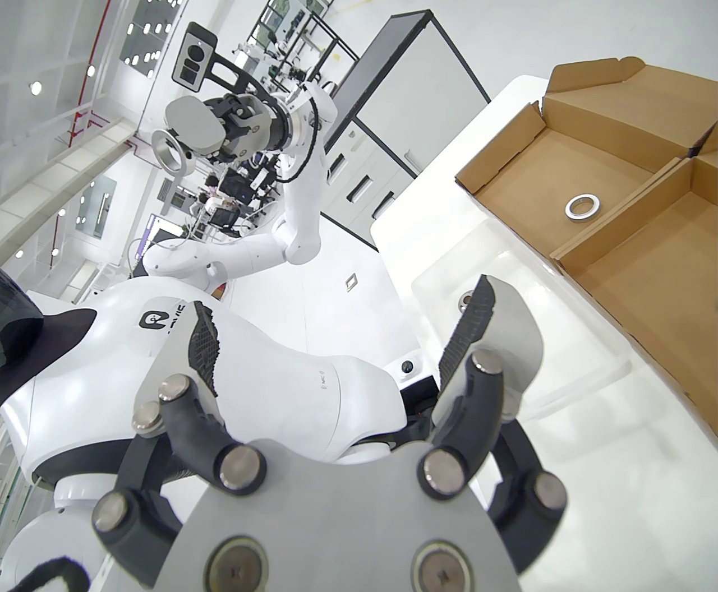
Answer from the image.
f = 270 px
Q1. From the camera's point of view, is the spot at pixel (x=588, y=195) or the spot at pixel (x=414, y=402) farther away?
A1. The spot at pixel (x=414, y=402) lies farther out.

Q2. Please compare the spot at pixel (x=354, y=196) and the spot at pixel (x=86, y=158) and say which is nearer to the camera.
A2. The spot at pixel (x=354, y=196) is nearer the lens.

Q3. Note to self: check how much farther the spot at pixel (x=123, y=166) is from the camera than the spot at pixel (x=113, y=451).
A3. 455.2 cm, approximately.

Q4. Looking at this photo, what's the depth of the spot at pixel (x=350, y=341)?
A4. Estimated at 196.9 cm.

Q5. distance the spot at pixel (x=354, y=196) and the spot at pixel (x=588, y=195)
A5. Looks like 73.6 cm.

